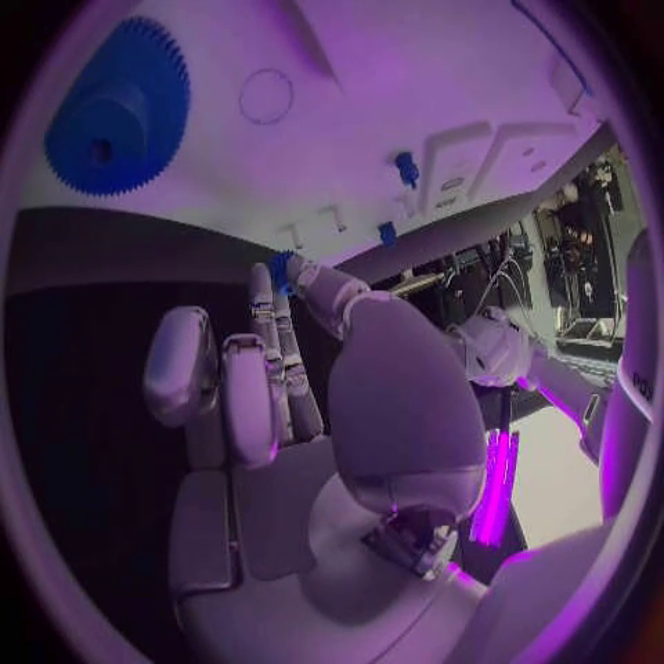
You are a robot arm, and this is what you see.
[request] What is the depth value of point [370, 132]?
(A) 85 millimeters (B) 50 millimeters
[reply] A
[request] I need to know which of point [372, 157] and point [256, 137] is farther from the camera.
(A) point [256, 137] (B) point [372, 157]
[reply] B
[request] Compare point [353, 226] with point [216, 186]: which one is closer to the camera?
(A) point [353, 226] (B) point [216, 186]
[reply] B
[request] Guess how far point [230, 199] is from the lens.
(A) 103 millimeters (B) 168 millimeters (C) 63 millimeters (D) 275 millimeters
[reply] A
[request] Measure point [216, 186] to point [230, 199], straight line. No need to be exact.
[reply] 16 millimeters
[request] Range to point [266, 252]?
(A) 206 millimeters (B) 415 millimeters (C) 834 millimeters
[reply] A
[request] need distance point [266, 252] to point [353, 226]
(A) 196 millimeters (B) 55 millimeters (C) 104 millimeters
[reply] C
[request] Distance between point [256, 137] and point [372, 157] please
(A) 20 millimeters (B) 39 millimeters (C) 78 millimeters (D) 10 millimeters
[reply] C
